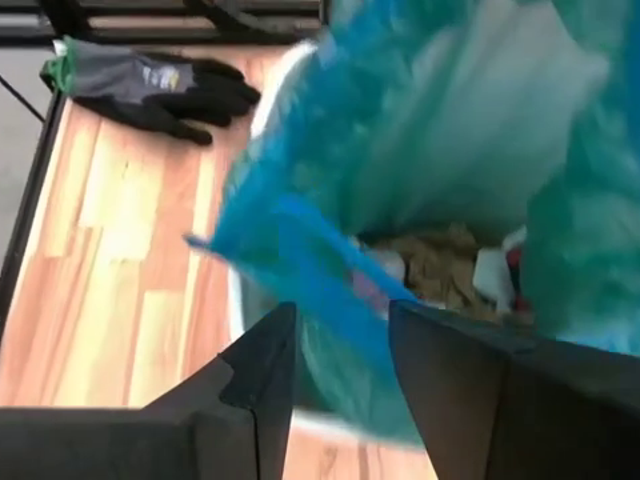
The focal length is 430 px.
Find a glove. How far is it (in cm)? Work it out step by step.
Position in the image: (150, 91)
Edge pixels: (50, 61), (247, 112)
Size in pixels = √((247 - 50)² + (112 - 61)²) = 203 px
Actual size ≈ 24.8 cm
Depth = focal length × actual size / size in pixels = 430 × 24.8 / 203 = 52.5 cm
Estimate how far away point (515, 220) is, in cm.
30.9
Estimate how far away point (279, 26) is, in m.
0.58
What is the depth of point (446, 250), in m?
0.35
